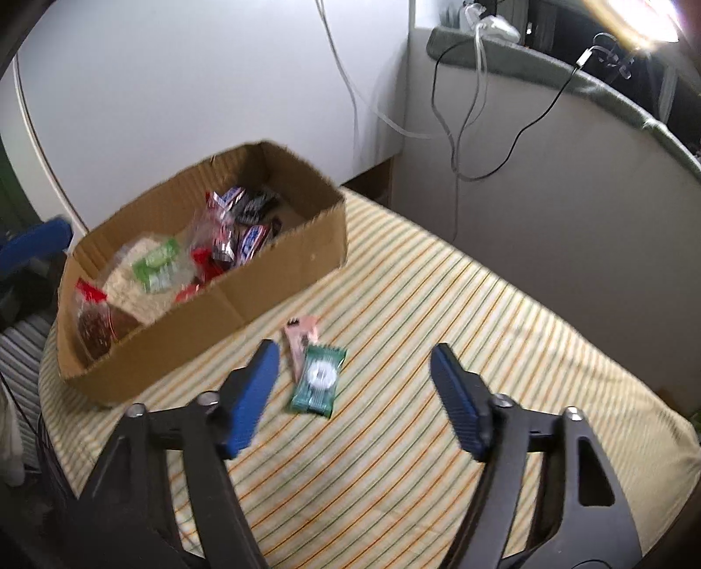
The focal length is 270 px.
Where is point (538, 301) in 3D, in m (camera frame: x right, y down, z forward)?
(0.434, 0.057, 0.521)

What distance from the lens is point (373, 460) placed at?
13.2 centimetres

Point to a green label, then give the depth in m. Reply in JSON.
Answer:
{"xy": [156, 263], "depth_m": 0.178}

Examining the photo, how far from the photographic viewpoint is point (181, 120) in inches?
9.15

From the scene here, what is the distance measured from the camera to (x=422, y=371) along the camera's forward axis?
166 millimetres

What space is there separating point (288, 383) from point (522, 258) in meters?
0.546

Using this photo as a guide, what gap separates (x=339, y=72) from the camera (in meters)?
0.345

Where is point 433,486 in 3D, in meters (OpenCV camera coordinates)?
(0.048, 0.125, 0.119)

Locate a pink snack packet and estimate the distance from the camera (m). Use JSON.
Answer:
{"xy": [300, 335], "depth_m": 0.180}

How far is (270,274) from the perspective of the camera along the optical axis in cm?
16.8

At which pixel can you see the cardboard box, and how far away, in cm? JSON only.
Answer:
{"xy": [246, 298], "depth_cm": 16.7}

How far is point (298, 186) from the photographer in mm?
244

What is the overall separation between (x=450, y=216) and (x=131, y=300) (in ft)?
2.018

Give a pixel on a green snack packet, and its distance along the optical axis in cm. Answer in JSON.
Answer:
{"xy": [319, 379], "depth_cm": 15.9}

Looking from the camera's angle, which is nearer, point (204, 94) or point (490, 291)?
point (490, 291)

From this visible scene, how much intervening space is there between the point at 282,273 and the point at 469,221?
0.510 metres

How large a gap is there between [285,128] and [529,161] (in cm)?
42.0

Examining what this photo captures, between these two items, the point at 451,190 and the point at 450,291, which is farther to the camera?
the point at 451,190

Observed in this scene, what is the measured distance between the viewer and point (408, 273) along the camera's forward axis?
21.3cm

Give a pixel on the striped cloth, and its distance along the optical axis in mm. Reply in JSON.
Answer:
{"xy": [438, 307], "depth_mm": 194}

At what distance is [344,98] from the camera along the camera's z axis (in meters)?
0.390

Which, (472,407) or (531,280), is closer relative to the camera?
(472,407)
